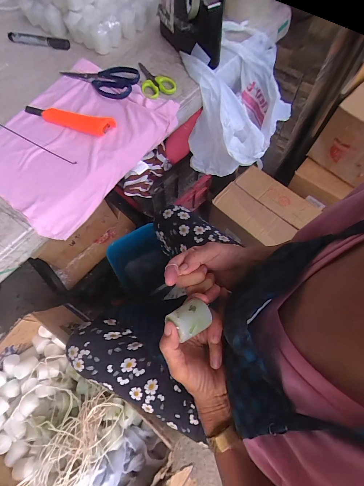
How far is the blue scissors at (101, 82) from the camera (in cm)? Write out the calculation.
Edge pixels: (61, 75), (139, 75)
Actual size across the view ≈ 15.3 cm
Apparent size = 139 - 61 = 78 px
Focal length ≈ 250 px
Depth = focal length · actual size / apparent size = 250 · 15.3 / 78 = 49.0 cm
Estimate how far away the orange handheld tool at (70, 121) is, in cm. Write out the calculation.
Edge pixels: (26, 112), (116, 127)
Actual size across the view ≈ 16.2 cm
Apparent size = √((116 - 26)² + (127 - 112)²) = 91 px
Depth = focal length · actual size / apparent size = 250 · 16.2 / 91 = 44.5 cm
